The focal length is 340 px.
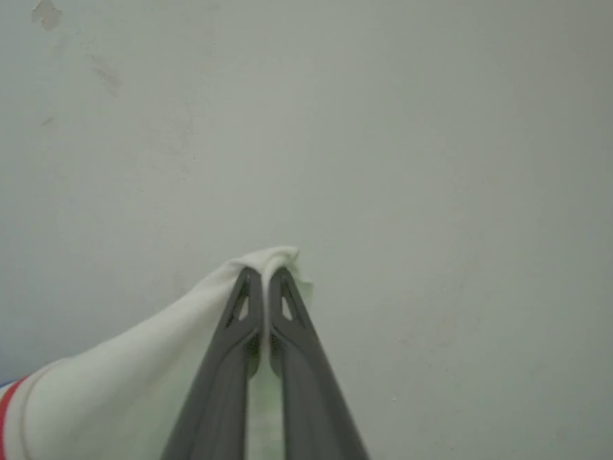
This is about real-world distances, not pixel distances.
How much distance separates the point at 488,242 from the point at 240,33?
21.4 centimetres

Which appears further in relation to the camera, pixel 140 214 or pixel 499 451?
pixel 499 451

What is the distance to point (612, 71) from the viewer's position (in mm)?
240

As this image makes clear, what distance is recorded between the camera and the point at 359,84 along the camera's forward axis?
220 mm

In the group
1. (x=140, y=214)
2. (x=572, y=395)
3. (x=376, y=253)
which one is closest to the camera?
(x=140, y=214)

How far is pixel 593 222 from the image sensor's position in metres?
0.262

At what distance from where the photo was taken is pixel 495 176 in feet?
0.804

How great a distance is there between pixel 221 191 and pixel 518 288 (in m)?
0.228

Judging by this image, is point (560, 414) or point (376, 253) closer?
point (376, 253)

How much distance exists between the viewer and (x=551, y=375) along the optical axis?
0.943ft

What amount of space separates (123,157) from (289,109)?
0.109 metres

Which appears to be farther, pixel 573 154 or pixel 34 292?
pixel 573 154

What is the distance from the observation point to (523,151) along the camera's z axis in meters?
0.244

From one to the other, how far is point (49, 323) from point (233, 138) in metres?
0.193

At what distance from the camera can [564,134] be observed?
245mm

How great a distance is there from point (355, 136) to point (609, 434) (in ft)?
1.178

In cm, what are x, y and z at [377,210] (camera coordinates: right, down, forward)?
(4.7, -1.3, 23.9)

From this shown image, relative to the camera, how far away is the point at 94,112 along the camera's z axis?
0.201m

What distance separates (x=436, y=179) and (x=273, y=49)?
5.19 inches

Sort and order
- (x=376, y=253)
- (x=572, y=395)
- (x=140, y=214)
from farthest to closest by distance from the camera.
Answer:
(x=572, y=395) > (x=376, y=253) > (x=140, y=214)

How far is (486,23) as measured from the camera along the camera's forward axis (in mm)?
223

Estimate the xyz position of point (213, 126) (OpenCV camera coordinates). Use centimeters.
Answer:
(-5.8, -6.5, 21.3)

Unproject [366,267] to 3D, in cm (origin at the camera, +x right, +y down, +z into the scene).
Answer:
(4.2, 2.7, 24.7)
